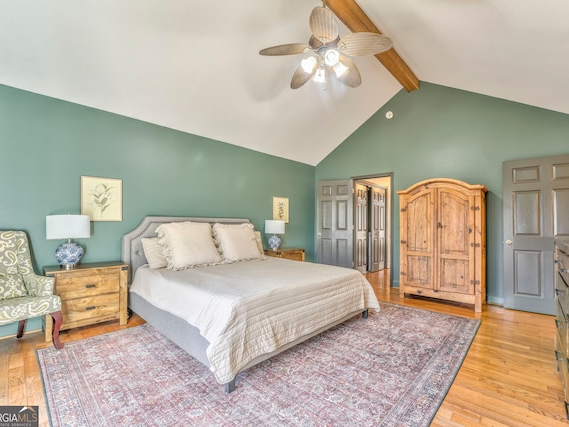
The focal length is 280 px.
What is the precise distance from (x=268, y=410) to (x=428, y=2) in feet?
11.7

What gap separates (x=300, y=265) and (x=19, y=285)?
2.81 meters

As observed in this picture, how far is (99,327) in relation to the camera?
3.17 m

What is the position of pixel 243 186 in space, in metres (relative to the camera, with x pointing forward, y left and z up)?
(4.99, 0.70, 0.47)

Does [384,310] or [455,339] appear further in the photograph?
[384,310]

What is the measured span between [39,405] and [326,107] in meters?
4.77

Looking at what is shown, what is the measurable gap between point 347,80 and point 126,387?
328 cm

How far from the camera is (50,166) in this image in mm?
3163

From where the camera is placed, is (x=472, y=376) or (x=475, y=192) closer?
(x=472, y=376)

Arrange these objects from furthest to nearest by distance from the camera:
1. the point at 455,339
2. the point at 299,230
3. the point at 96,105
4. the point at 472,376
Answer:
the point at 299,230, the point at 96,105, the point at 455,339, the point at 472,376

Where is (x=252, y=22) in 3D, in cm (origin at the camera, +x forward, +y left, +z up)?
(300, 33, 200)

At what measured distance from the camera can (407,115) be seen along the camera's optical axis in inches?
192

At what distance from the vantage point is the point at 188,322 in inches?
89.9

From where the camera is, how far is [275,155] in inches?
216

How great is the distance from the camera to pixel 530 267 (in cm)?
356

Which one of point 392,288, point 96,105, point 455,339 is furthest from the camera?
point 392,288

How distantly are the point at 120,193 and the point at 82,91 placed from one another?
1176 millimetres

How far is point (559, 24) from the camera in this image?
87.2 inches

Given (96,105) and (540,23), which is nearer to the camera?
(540,23)

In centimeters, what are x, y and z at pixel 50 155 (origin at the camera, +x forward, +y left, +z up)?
(316, 251, 62)

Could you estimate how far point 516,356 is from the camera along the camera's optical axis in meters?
2.42

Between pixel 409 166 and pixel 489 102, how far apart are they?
55.6 inches

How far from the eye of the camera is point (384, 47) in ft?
7.92
